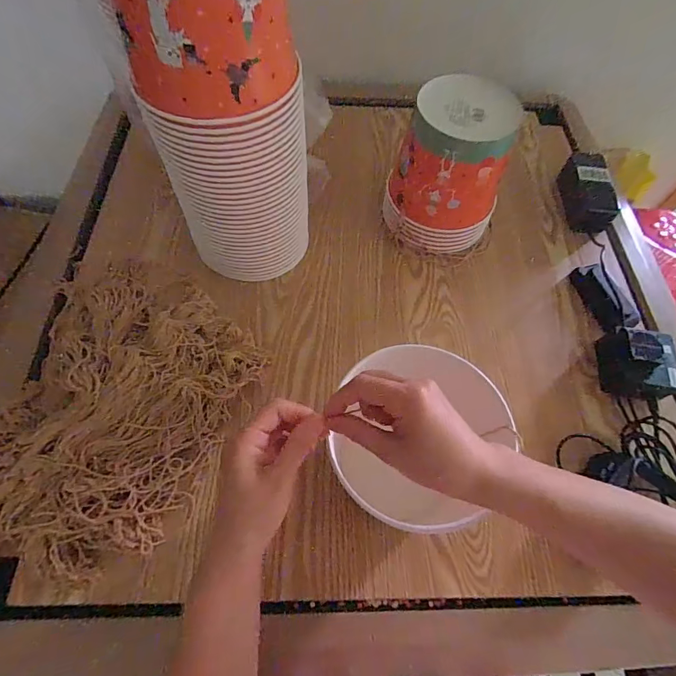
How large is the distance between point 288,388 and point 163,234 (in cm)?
31.7

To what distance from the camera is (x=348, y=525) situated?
1.436 feet

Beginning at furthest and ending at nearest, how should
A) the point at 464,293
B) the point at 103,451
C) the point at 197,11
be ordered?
the point at 464,293 → the point at 103,451 → the point at 197,11

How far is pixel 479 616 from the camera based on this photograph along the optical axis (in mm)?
414

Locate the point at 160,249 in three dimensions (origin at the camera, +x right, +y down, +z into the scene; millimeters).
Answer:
(-259, -129, 591)

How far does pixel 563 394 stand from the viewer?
20.50 inches

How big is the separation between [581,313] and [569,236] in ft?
0.498

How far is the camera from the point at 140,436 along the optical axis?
16.65 inches

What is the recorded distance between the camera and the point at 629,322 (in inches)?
20.70

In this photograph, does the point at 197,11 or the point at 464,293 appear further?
the point at 464,293

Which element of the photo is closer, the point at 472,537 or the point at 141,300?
the point at 472,537

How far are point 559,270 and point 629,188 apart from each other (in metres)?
0.673

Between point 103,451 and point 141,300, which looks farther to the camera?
point 141,300

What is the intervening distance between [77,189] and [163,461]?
0.512m

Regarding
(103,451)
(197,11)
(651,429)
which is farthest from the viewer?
(651,429)

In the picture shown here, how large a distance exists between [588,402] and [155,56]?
586 millimetres

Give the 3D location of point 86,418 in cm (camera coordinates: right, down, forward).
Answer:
(-25.4, 8.2, 41.0)

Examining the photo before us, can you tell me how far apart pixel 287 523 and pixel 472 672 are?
0.755 feet

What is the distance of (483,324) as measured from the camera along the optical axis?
566mm

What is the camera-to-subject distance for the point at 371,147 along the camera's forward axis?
29.08 inches

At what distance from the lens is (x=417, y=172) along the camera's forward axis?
0.536m

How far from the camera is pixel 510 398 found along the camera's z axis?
518 millimetres

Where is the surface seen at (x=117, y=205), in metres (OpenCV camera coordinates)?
(-0.336, -0.201, 0.617)
